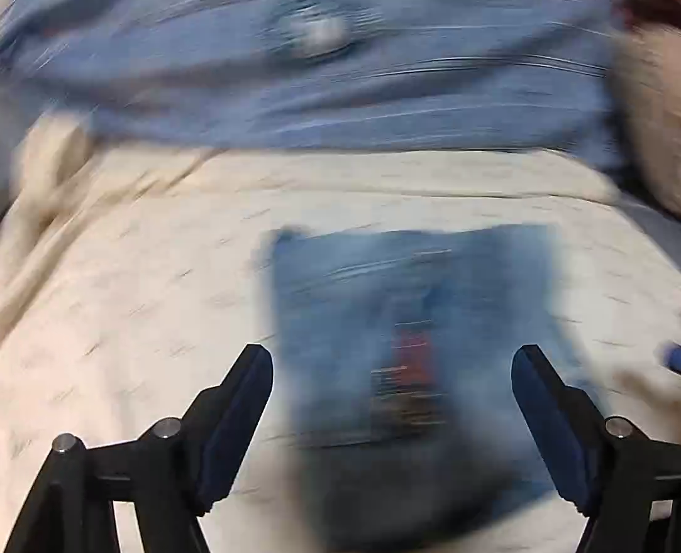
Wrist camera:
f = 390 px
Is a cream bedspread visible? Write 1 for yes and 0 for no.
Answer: 1
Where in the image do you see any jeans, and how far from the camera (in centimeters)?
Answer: column 410, row 383, 19.8 centimeters
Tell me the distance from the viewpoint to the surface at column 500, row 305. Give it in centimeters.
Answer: That's 23.4 centimeters.
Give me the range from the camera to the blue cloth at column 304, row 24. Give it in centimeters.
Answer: Roughly 42.6 centimeters.
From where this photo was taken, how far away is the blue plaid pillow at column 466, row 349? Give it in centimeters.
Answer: This photo doesn't show any blue plaid pillow.
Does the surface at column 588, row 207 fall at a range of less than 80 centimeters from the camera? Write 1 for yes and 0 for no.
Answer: 1
